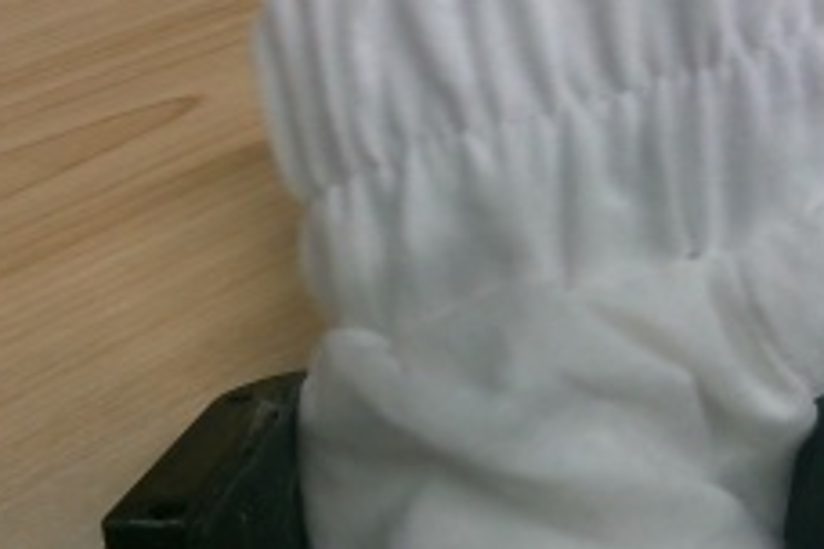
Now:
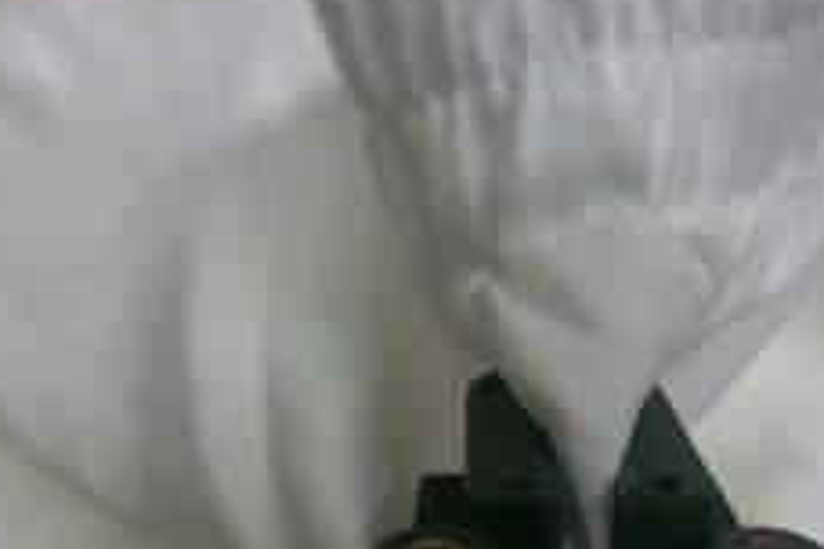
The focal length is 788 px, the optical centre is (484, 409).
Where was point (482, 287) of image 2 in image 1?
moved
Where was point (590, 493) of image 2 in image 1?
moved
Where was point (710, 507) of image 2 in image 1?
on the gripper
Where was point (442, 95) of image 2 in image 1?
moved
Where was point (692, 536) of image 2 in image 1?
on the gripper
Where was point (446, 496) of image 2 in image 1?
on the gripper
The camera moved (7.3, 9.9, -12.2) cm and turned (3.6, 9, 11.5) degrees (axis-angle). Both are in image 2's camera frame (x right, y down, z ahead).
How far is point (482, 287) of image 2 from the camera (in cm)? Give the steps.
Match in image 1: it moved, so can't triangulate
Depth by eye ≈ 10.2 cm
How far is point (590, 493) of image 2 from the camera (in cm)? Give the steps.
Match in image 1: it moved, so can't triangulate
Depth by eye ≈ 9.0 cm
